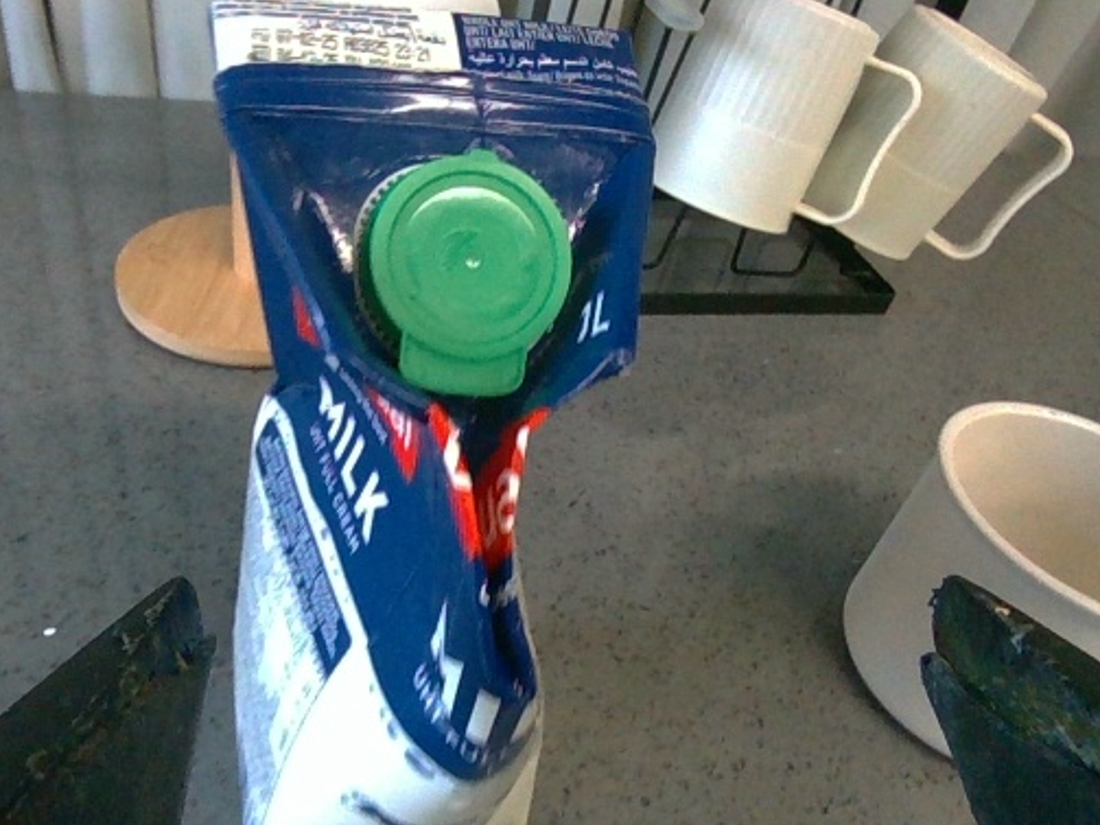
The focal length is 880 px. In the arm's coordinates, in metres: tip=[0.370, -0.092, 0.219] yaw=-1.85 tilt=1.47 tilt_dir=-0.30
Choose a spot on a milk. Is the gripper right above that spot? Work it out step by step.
Milk: pixel (407, 526)
Where the gripper would land: (513, 712)
Gap right in the image ≈ -0.016 m
Gap up in the image ≈ 0.036 m
Image right, in the arm's axes = (cos(yaw), sin(yaw)) = (cos(-1.85), sin(-1.85)) = (-0.276, -0.961)
Image up, in the arm's axes = (-sin(yaw), cos(yaw)) = (0.961, -0.276)
Move = gap right * image right + gap up * image up = -0.016 * (-0.276, -0.961) + 0.036 * (0.961, -0.276) = (0.039, 0.005) m
Goal = tip + move = (0.370, -0.092) + (0.039, 0.005) = (0.409, -0.087) m
Length of the move = sqrt(0.039^2 + 0.005^2) = 0.039 m
Lined up (within 0.02 m)? 0.039 >= 0.02, so no
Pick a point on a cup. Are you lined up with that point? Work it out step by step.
Cup: pixel (1022, 570)
Where the gripper would land: (513, 712)
Gap right in the image ≈ 0.148 m
Gap up in the image ≈ 0.088 m
Image right, in the arm's axes = (cos(yaw), sin(yaw)) = (cos(-1.85), sin(-1.85)) = (-0.276, -0.961)
Image up, in the arm's axes = (-sin(yaw), cos(yaw)) = (0.961, -0.276)
Move = gap right * image right + gap up * image up = 0.148 * (-0.276, -0.961) + 0.088 * (0.961, -0.276) = (0.044, -0.167) m
Goal = tip + move = (0.370, -0.092) + (0.044, -0.167) = (0.414, -0.259) m
Length of the move = sqrt(0.044^2 + (-0.167)^2) = 0.173 m
Lined up (within 0.02 m)? 0.173 >= 0.02, so no
